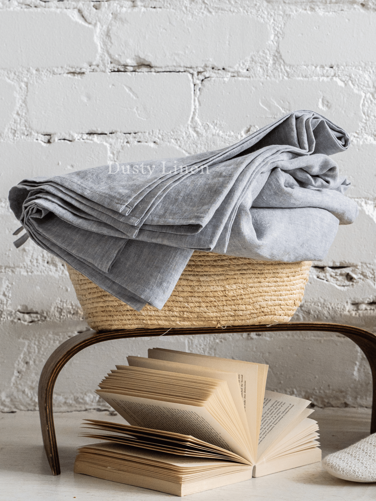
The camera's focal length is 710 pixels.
How far from the open book at (196,424) is the woven straw basket at (206,296)?

Best guess: 0.120 m.

How far from the stack of gray linen at (194,208) is point (205,235)?

Best guess: 0.025 m.

How far from point (8,271) is point (334,139)?

Best guess: 0.445 m.

The woven straw basket at (206,296) — depth?

0.683 m from the camera.

Answer this for the image: point (205,235) closer to the camera than point (8,271)?

yes

